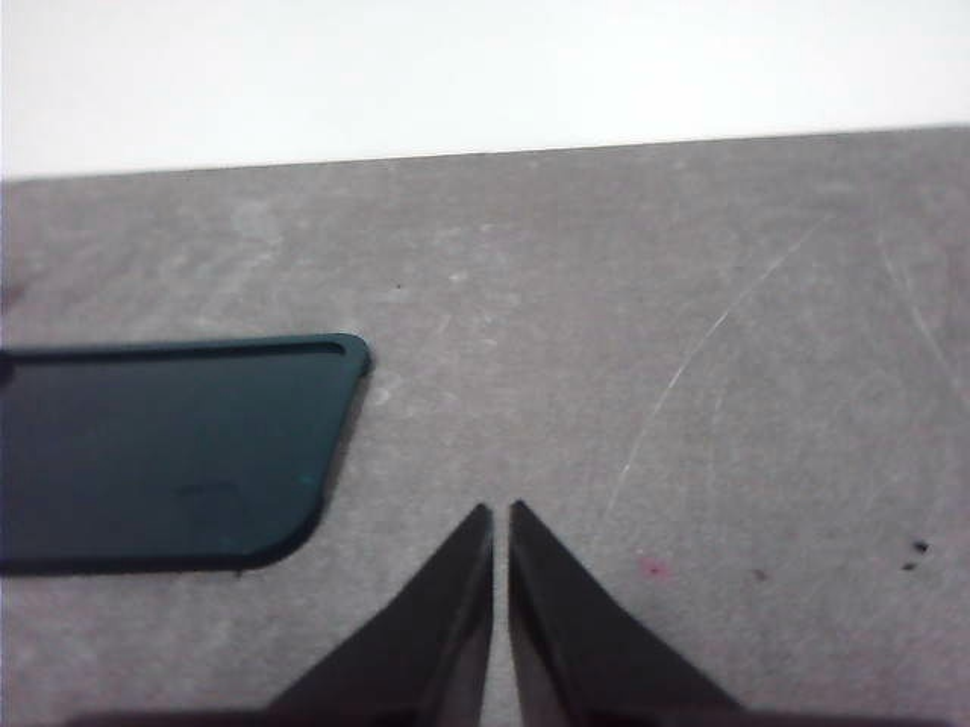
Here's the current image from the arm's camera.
Q1. In the left-right direction, how far is the flat dark tray located at (167, 447) from the fingers?
[1] right by 15.7 centimeters [2] left by 15.7 centimeters
A1. 2

Q2. Looking down the gripper's axis, how far ahead of the tips is the flat dark tray located at (167, 447)?
[1] 18.6 centimeters [2] 11.4 centimeters
A2. 1

